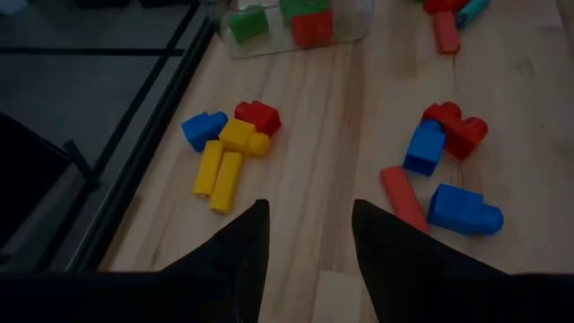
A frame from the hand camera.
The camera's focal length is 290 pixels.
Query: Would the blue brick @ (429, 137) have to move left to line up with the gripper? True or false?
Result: True
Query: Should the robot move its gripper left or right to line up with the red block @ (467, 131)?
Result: right
